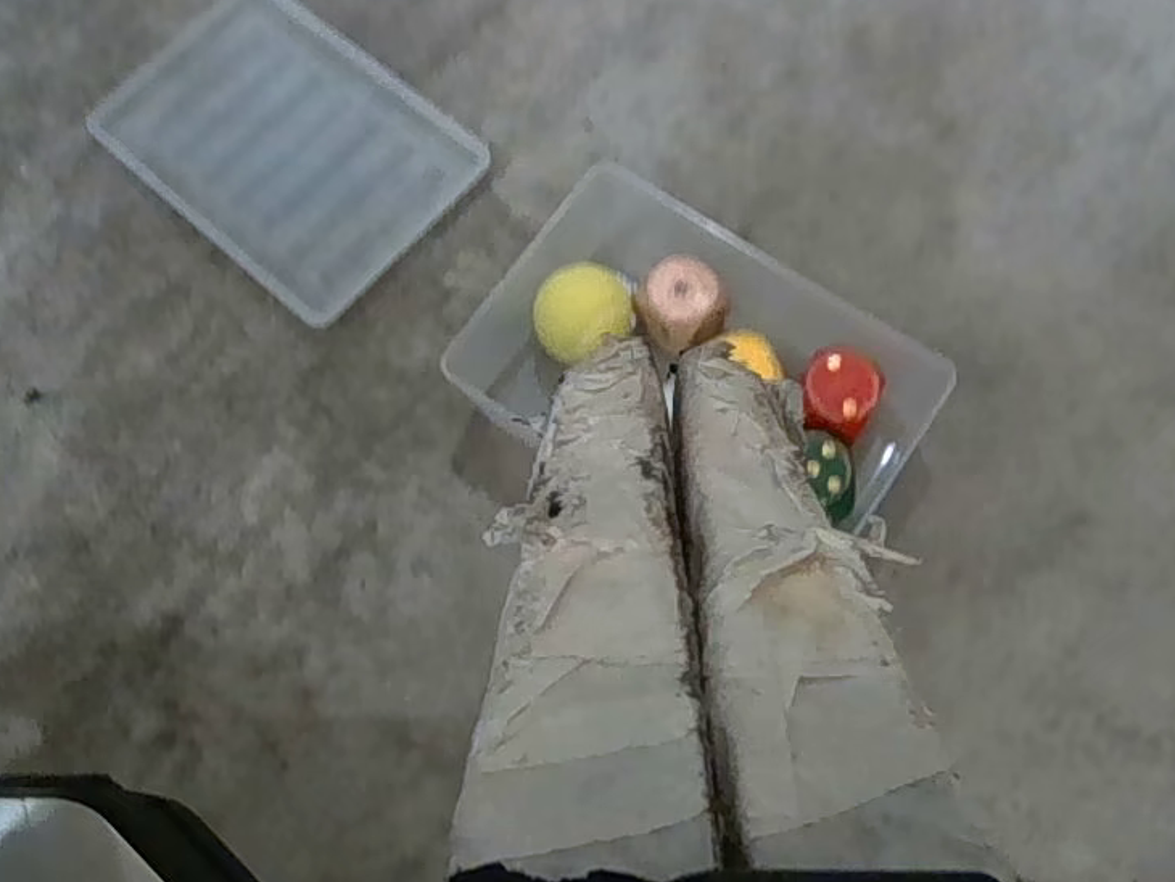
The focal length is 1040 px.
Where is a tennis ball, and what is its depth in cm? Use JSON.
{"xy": [581, 296], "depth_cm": 64.9}
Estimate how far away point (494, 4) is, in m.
0.797
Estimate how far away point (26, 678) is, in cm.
65.5
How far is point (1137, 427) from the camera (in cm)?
66.2
